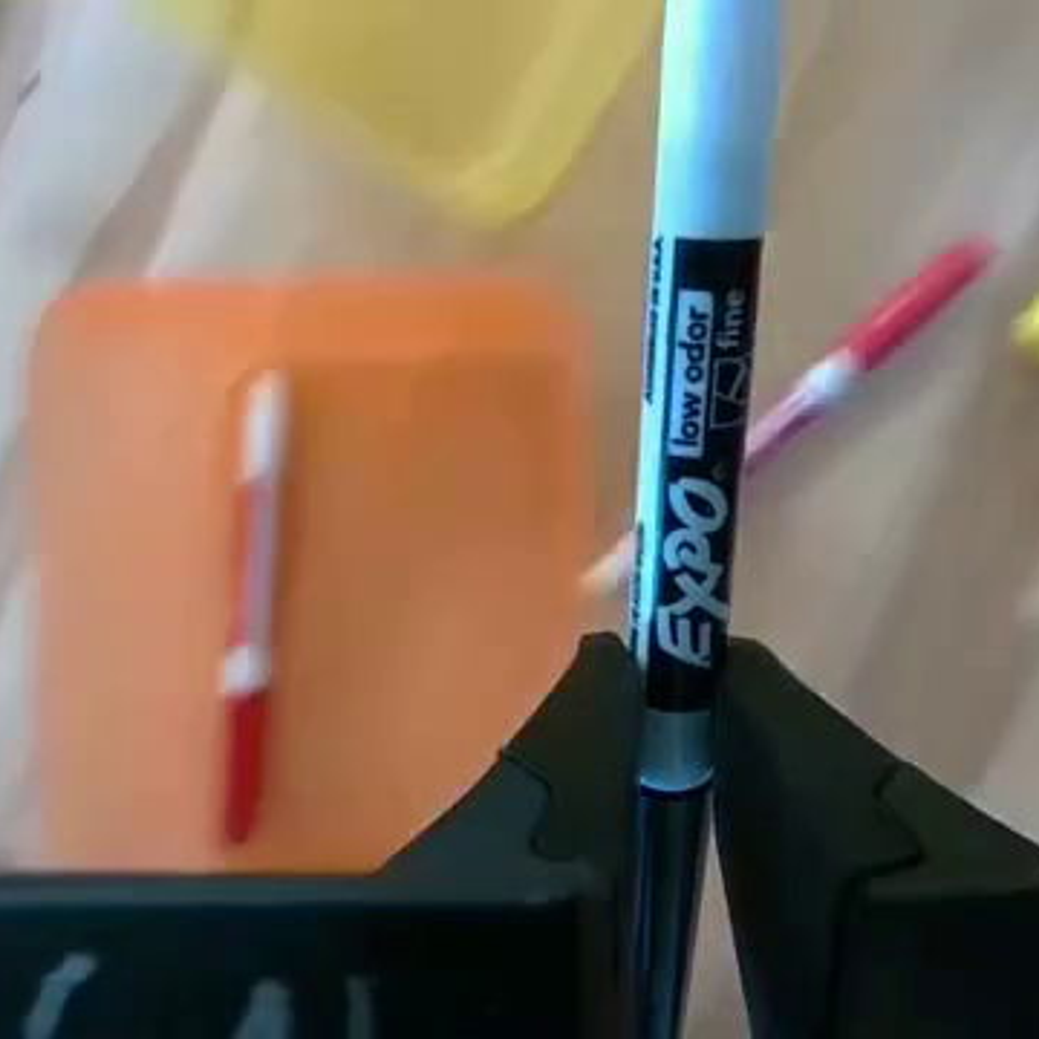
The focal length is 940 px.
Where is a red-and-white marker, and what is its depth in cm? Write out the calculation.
Location: (264, 402)
Edges: (237, 844), (263, 374)
Apparent span = √((263 - 237)² + (844 - 374)²) = 471 px
Physical span ≈ 13.4 cm
Distance from the camera = focal length × physical span / apparent span = 940 × 13.4 / 471 = 26.7 cm
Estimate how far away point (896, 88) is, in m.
0.247
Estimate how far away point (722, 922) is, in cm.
26.1
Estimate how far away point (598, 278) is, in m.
0.257
